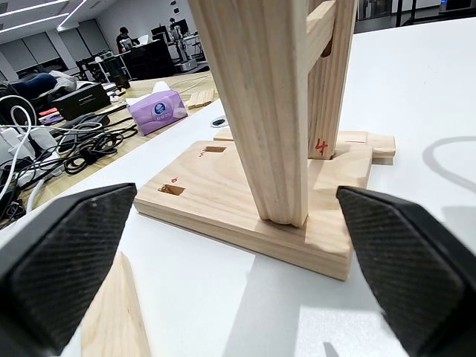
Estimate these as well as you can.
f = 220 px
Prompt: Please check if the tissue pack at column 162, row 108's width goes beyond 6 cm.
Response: Yes

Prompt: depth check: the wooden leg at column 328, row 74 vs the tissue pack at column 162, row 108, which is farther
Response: The tissue pack

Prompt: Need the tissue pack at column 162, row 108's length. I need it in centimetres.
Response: 11.9 cm

